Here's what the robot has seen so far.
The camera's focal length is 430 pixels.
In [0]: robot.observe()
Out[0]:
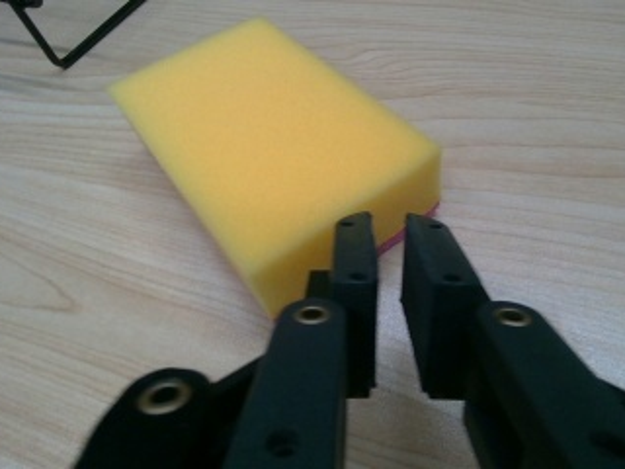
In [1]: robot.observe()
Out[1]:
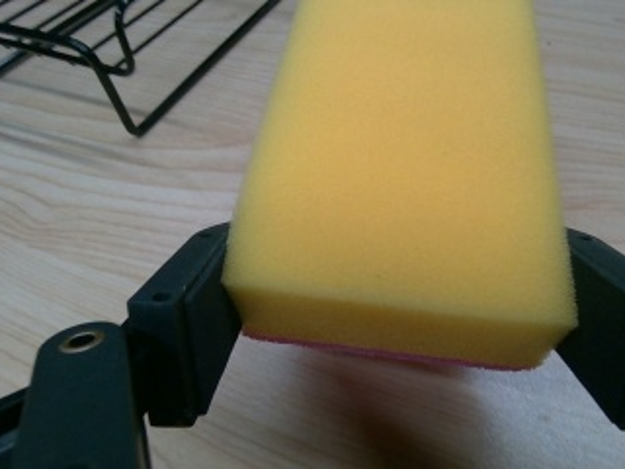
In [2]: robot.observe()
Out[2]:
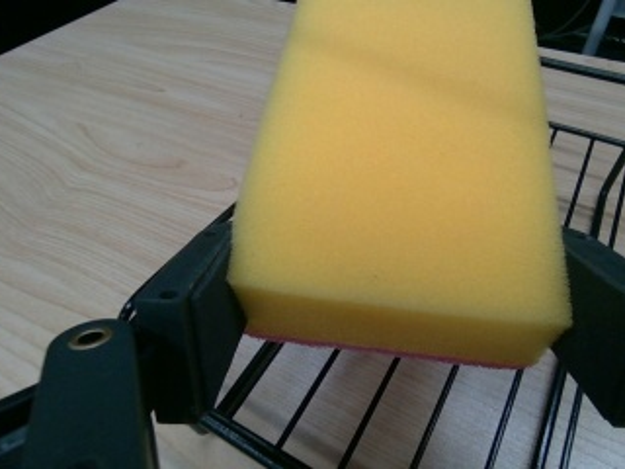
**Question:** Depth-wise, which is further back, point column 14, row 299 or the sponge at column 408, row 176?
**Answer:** point column 14, row 299

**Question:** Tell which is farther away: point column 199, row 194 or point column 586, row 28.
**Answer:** point column 586, row 28

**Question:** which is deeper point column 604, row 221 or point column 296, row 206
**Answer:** point column 604, row 221

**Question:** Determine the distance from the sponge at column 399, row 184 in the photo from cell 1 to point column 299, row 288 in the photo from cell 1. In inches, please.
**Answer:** 1.1

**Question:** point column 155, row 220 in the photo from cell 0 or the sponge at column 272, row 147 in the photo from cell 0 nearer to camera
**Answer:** sponge at column 272, row 147 in the photo from cell 0

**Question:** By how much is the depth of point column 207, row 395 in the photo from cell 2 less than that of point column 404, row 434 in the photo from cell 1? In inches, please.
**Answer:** 1.6

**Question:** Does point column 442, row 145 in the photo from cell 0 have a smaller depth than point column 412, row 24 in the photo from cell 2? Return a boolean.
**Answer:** False

